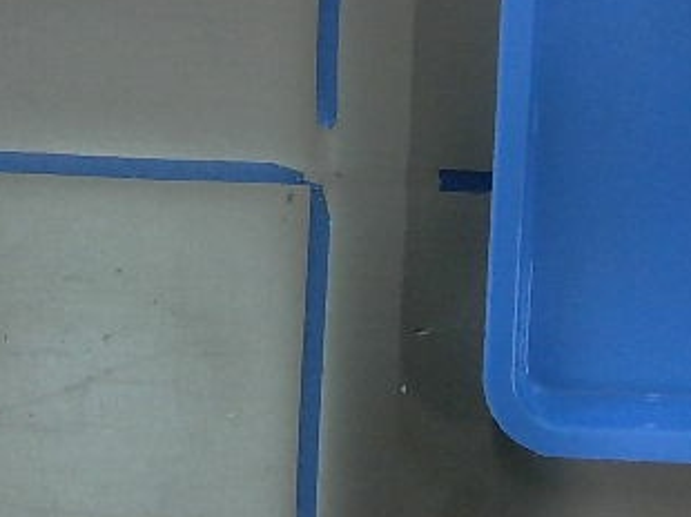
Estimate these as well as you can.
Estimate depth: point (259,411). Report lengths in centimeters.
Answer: About 50.9 cm from the camera.
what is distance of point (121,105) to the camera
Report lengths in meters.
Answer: About 0.489 m.
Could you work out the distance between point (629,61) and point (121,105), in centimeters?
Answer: My estimate is 24.1 cm.
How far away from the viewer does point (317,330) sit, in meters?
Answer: Depth: 0.504 m.
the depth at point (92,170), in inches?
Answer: 19.4 in.
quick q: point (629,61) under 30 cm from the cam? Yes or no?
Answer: No.
